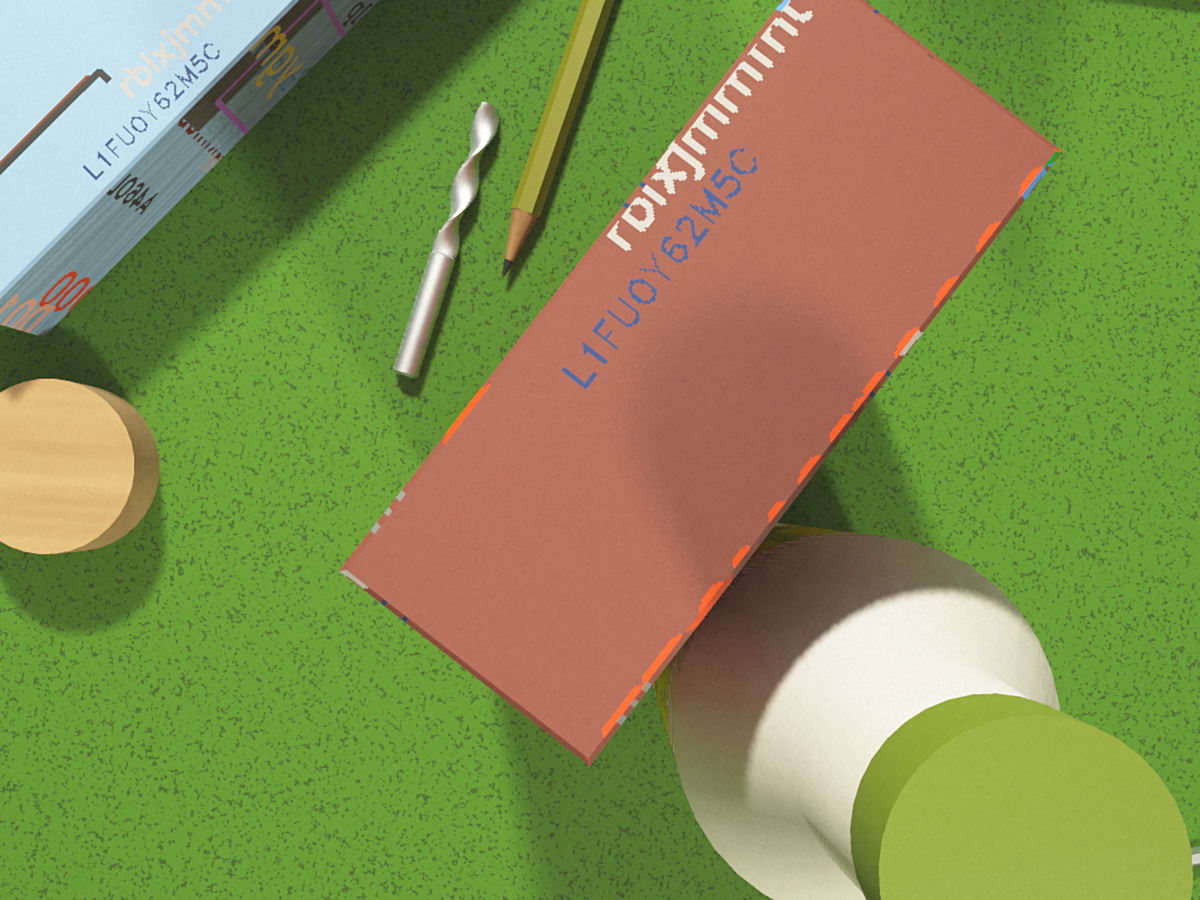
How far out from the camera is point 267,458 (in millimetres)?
381

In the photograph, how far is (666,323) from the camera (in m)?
0.20

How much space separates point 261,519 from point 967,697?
24.8 cm

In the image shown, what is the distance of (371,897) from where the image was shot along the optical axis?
378 mm

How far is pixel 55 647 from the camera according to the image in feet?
1.25

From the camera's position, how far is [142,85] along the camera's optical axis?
34.3 centimetres

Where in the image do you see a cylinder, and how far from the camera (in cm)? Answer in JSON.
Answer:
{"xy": [72, 467], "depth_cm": 36.0}

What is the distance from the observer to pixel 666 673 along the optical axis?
0.28 m

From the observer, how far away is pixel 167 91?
13.51 inches

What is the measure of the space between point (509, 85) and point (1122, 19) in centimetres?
15.2

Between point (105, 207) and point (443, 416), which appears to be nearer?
point (105, 207)

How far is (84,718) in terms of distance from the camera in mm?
379

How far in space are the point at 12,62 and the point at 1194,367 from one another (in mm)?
285

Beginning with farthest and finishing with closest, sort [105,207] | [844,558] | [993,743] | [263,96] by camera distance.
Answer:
1. [263,96]
2. [105,207]
3. [844,558]
4. [993,743]

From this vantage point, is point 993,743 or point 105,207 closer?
point 993,743

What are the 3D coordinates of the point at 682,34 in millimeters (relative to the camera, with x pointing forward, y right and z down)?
(384, 20, -102)

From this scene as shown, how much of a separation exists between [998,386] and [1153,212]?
5.8 centimetres

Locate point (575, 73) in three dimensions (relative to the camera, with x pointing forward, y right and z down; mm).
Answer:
(377, -6, -91)
